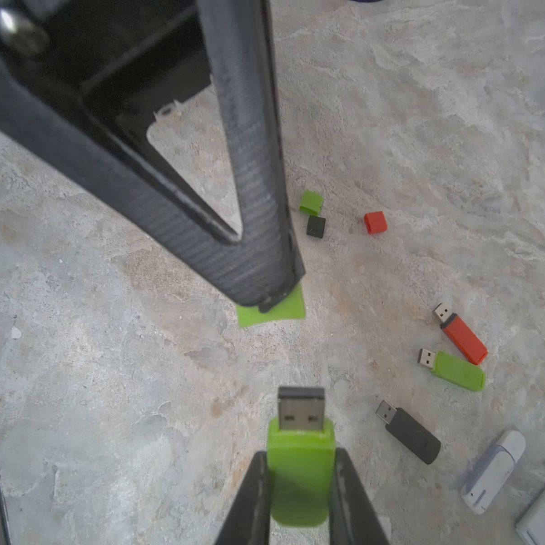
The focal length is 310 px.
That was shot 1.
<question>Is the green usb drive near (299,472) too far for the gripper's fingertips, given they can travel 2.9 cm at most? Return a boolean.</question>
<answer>false</answer>
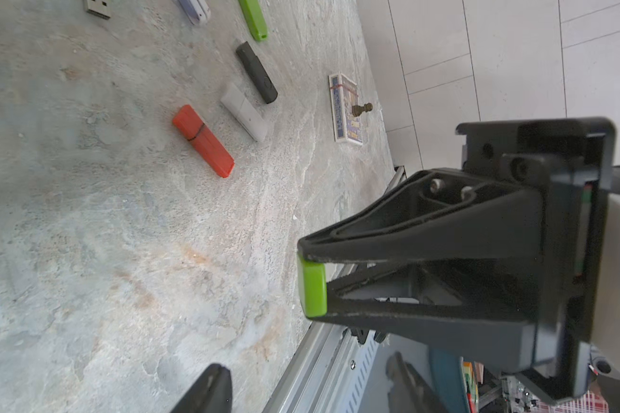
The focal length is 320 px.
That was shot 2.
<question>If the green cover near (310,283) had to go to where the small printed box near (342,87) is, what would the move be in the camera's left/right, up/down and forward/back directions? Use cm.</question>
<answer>right by 4.0 cm; up by 15.9 cm; forward by 29.4 cm</answer>
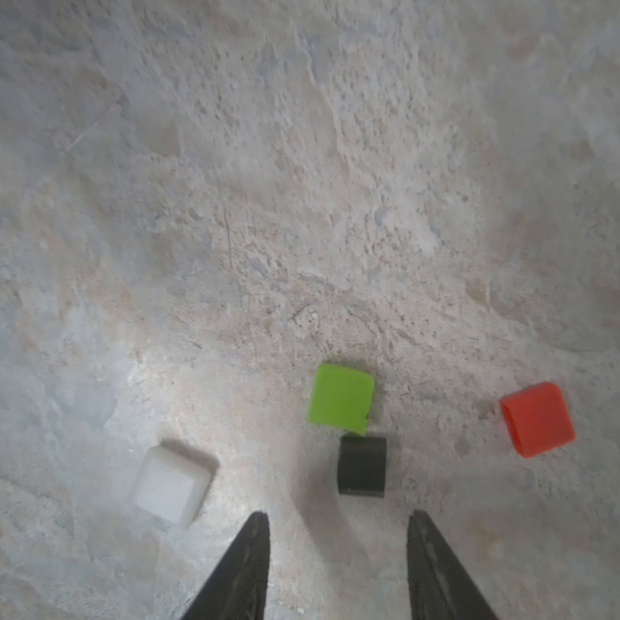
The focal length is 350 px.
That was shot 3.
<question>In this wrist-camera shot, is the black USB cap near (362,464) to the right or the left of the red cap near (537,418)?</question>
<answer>left</answer>
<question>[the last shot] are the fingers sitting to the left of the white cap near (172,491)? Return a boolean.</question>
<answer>false</answer>
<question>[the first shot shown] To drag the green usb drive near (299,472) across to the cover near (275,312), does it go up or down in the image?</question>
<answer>up</answer>
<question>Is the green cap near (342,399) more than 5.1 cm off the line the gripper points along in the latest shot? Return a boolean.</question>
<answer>false</answer>
